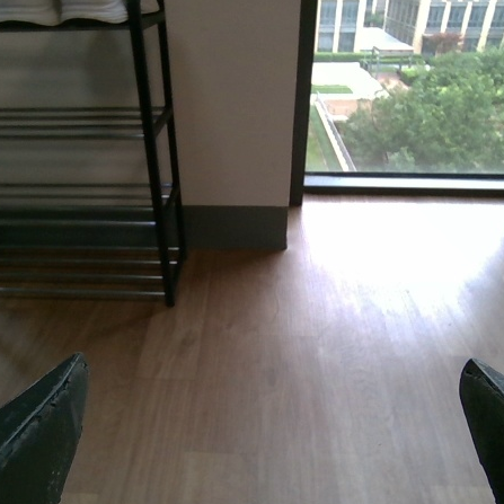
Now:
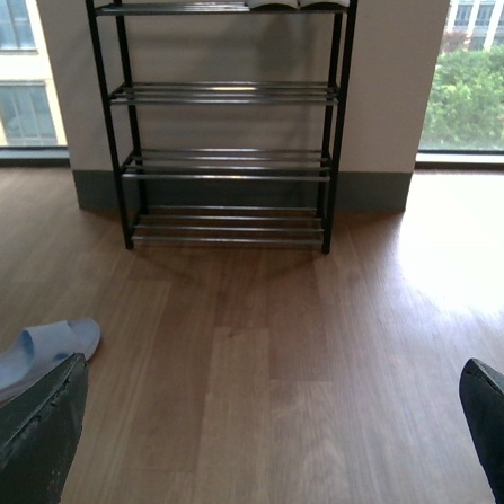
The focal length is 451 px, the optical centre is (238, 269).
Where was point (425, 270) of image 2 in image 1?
[418, 270]
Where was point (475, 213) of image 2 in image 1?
[467, 214]
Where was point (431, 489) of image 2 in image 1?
[423, 490]
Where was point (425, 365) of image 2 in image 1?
[418, 366]
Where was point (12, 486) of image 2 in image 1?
on the gripper
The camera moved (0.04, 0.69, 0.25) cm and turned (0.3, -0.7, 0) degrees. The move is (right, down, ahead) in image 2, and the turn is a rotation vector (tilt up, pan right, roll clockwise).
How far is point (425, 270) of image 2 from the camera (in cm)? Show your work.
In image 1: (418, 270)
Lens distortion: small
Corrected for the turn = (418, 270) rotated by (-0.3, 0.7, 0) degrees = (424, 272)
Shift in y = 272 - 270 = 2 px, too small to triangulate
Estimated depth ≈ 105.6 cm
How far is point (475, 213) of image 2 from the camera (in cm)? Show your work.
In image 1: (467, 214)
Lens distortion: small
Corrected for the turn = (467, 214) rotated by (-0.3, 0.7, 0) degrees = (474, 216)
Shift in y = 216 - 213 = 3 px, too small to triangulate
Estimated depth ≈ 130.8 cm
